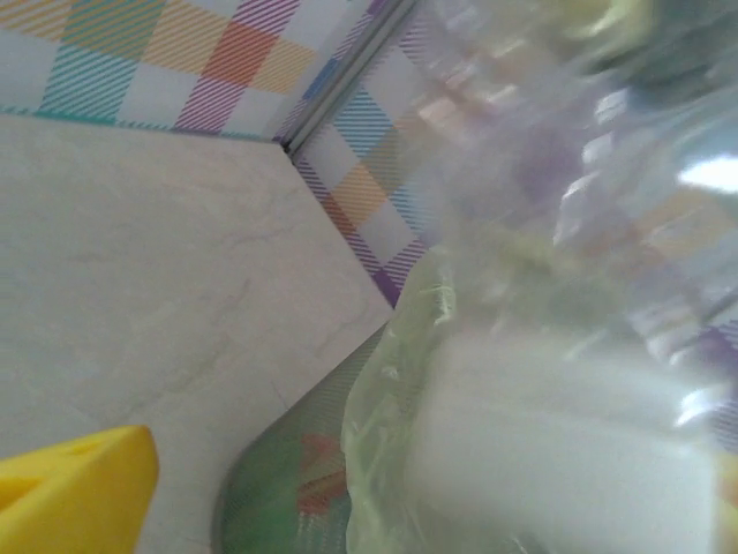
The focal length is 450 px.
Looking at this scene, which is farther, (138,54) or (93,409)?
(138,54)

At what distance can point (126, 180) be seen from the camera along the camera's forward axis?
51.9cm

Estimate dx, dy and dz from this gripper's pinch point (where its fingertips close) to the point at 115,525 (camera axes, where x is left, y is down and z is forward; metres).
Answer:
(0.044, 0.009, -0.014)

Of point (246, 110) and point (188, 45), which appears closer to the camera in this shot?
point (188, 45)

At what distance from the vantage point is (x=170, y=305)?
461 mm

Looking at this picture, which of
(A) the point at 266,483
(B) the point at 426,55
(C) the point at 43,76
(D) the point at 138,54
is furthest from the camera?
(B) the point at 426,55

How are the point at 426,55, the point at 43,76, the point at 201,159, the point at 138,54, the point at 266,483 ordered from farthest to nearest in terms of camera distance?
the point at 426,55 → the point at 201,159 → the point at 138,54 → the point at 43,76 → the point at 266,483

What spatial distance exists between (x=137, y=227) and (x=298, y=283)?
211 millimetres

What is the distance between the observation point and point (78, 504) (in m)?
0.069

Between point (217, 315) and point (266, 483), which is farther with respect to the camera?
point (217, 315)

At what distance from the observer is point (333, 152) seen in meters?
0.840

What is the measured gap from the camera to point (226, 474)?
0.397 m

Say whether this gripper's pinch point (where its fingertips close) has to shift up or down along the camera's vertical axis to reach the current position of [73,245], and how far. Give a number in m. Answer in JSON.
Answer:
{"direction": "up", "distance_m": 0.067}

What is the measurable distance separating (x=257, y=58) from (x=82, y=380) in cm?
49.2

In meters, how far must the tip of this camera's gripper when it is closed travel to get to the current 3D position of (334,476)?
0.214

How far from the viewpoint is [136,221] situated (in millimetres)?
495

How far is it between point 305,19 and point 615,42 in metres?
0.607

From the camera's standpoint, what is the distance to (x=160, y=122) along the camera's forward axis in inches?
24.90

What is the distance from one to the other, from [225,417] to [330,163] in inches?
21.56

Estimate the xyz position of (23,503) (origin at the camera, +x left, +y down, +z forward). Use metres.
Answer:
(0.047, 0.031, 0.062)

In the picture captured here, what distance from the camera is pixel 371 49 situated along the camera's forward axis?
2.407 feet

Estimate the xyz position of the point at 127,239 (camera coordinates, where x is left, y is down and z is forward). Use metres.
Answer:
(0.247, -0.041, 0.472)

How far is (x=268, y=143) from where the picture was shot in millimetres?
787

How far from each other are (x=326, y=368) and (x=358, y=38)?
1.751 feet

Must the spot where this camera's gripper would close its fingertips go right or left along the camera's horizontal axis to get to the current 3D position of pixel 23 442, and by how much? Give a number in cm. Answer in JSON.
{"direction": "left", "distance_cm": 23.9}

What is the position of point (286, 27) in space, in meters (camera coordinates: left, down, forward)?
(0.106, -0.351, 0.628)

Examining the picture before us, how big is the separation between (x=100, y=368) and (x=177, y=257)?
159 mm
